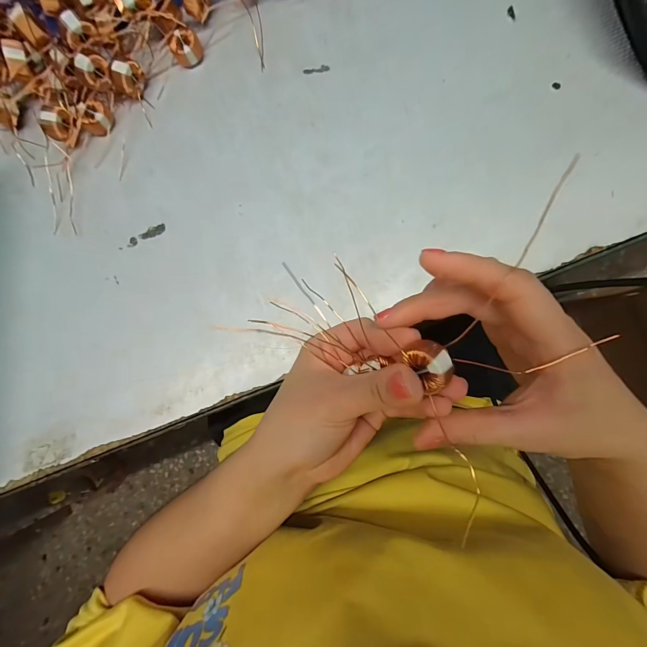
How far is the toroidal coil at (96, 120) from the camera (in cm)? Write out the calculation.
Opposite edges: (96, 100), (96, 136)
Actual span ≈ 3.0 cm
Span in the image = 136 − 100 = 36 px
Focal length ≈ 320 px
Depth = focal length × actual span / span in the image = 320 × 3.0 / 36 = 26.7 cm
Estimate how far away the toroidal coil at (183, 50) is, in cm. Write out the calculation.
Opposite edges: (175, 29), (196, 66)
Actual span ≈ 3.5 cm
Span in the image = √((196 − 175)² + (66 − 29)²) = 43 px
Depth = focal length × actual span / span in the image = 320 × 3.5 / 43 = 26.0 cm
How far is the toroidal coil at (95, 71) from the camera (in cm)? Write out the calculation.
Opposite edges: (75, 71), (109, 71)
Actual span ≈ 2.6 cm
Span in the image = 109 − 75 = 34 px
Depth = focal length × actual span / span in the image = 320 × 2.6 / 34 = 24.5 cm
